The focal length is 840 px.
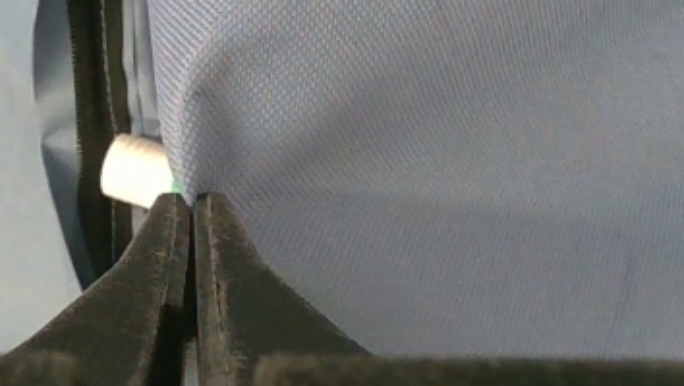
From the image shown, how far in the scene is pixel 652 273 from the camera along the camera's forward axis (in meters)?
0.24

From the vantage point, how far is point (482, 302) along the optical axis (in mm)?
223

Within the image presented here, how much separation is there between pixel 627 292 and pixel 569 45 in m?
0.07

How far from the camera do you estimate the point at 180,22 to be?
0.526ft

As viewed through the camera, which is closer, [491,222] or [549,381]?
[549,381]

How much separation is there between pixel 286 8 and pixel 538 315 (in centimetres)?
11.3

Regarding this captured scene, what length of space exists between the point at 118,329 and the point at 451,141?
0.424ft

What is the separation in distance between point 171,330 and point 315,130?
0.307ft

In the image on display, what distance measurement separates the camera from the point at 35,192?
26.1cm

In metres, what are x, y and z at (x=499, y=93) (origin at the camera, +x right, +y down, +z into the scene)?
(0.035, -0.023, 0.200)

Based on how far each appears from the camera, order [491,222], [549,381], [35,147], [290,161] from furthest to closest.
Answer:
[35,147] > [491,222] > [290,161] > [549,381]

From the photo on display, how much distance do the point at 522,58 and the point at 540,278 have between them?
0.06 metres

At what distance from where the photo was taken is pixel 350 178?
0.19m

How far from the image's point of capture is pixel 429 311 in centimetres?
21.6

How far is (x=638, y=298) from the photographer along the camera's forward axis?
0.783ft

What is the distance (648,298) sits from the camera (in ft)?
0.79

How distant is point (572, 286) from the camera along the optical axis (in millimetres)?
232

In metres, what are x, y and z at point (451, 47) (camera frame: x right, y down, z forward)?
(0.022, -0.031, 0.181)

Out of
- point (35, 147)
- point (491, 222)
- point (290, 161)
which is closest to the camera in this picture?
point (290, 161)

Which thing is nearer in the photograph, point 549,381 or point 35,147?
point 549,381

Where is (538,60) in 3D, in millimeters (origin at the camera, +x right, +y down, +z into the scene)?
(44, -31, 199)

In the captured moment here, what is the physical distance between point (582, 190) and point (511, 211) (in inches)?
0.81
